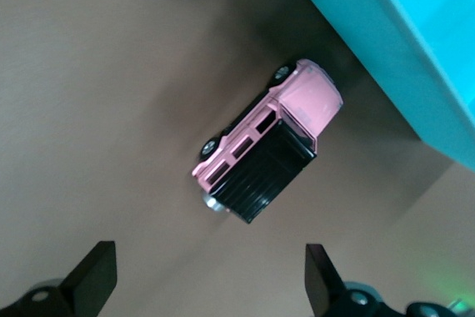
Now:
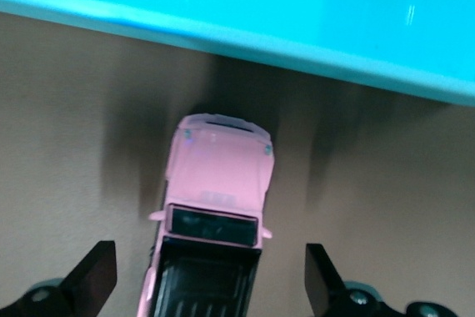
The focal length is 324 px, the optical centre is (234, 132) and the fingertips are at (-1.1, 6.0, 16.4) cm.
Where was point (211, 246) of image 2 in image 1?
[294, 140]
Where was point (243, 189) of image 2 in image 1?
[317, 118]
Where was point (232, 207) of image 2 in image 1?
[306, 125]
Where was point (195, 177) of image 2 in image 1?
[300, 97]
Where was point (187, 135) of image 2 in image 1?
[309, 70]
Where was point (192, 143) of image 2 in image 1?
[309, 77]
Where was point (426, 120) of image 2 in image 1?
[397, 141]
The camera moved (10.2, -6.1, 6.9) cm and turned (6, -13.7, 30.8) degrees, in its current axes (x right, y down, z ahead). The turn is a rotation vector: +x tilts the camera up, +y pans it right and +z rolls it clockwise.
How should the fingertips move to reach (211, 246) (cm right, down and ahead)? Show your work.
Same point in image 1: (294, 140)
Lens distortion: small
Without the rotation = (294, 140) rotated by (-6, 13.7, -30.8) degrees = (380, 118)
Shift in x = 380 − 211 = 169 px
Pixels from centre = 380 − 234 = 146 px
Depth = (focal length × move right − pixels from centre × move ahead) ÷ shift = (324 × 10.2 − 146 × 6.9) ÷ 169 = (3304.8 − 1007.4) ÷ 169 = 2297.4 ÷ 169 = 13.6 cm
Right of the camera = (x − centre x) × depth ÷ focal length = (211 − 234) × 13.6 ÷ 324 = -1.0 cm
Down from the camera = (y − centre y) × depth ÷ focal length = (246 − 132) × 13.6 ÷ 324 = 4.8 cm
Offset = (right, down, depth) − fingertips = (-1.0, 4.8, 13.6) − (-1.1, 6.0, 16.4) = (0.1, -1.2, -2.8) cm
Between the fingers? maybe
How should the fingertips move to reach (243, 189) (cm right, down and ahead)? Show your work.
Same point in image 1: (317, 118)
Lens distortion: small
Without the rotation = (317, 118) rotated by (-6, 13.7, -30.8) degrees = (390, 85)
Shift in x = 390 − 243 = 147 px
Pixels from centre = 390 − 234 = 156 px
Depth = (focal length × move right − pixels from centre × move ahead) ÷ shift = (324 × 10.2 − 156 × 6.9) ÷ 147 = (3304.8 − 1076.4) ÷ 147 = 2228.4 ÷ 147 = 15.2 cm
Right of the camera = (x − centre x) × depth ÷ focal length = (243 − 234) × 15.2 ÷ 324 = 0.4 cm
Down from the camera = (y − centre y) × depth ÷ focal length = (189 − 132) × 15.2 ÷ 324 = 2.7 cm
Offset = (right, down, depth) − fingertips = (0.4, 2.7, 15.2) − (-1.1, 6.0, 16.4) = (1.5, -3.3, -1.2) cm
Between the fingers? no
